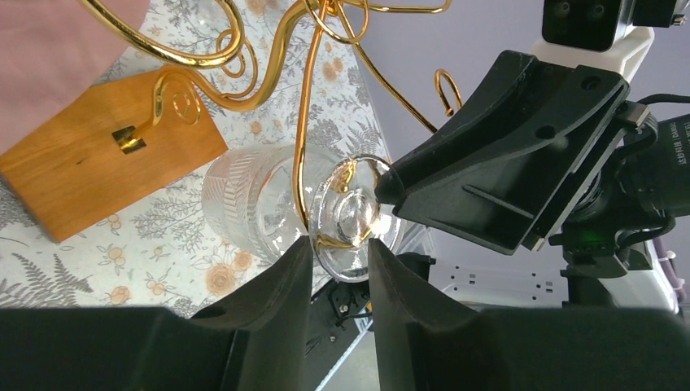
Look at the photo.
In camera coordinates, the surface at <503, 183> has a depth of 18 centimetres.
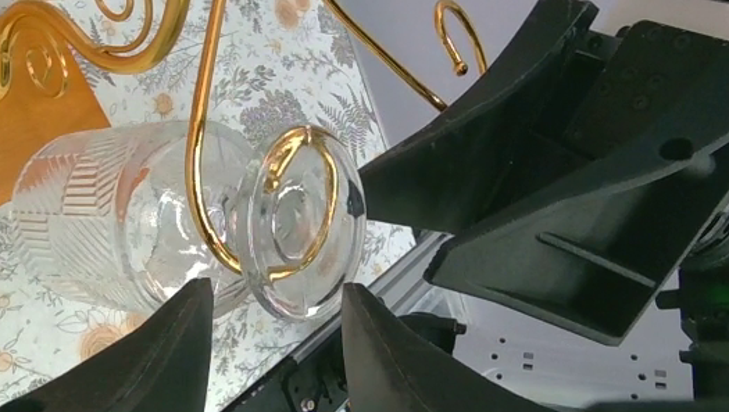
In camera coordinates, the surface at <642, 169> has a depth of 18 centimetres.
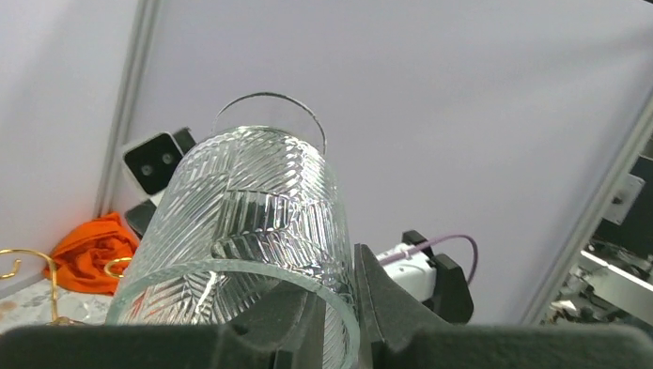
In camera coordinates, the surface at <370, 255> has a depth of 12 centimetres.
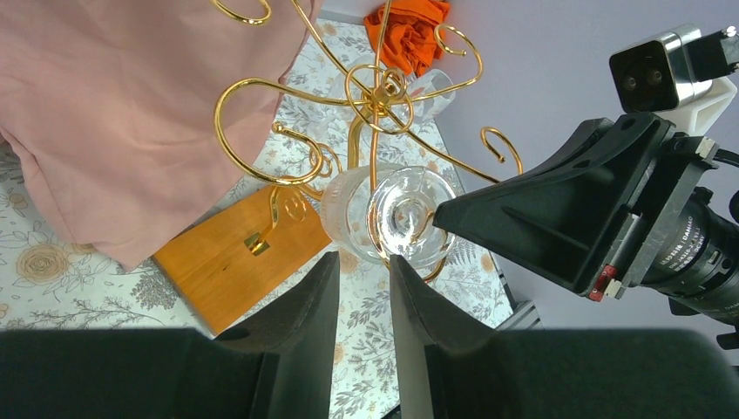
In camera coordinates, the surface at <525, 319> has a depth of 83 centimetres.
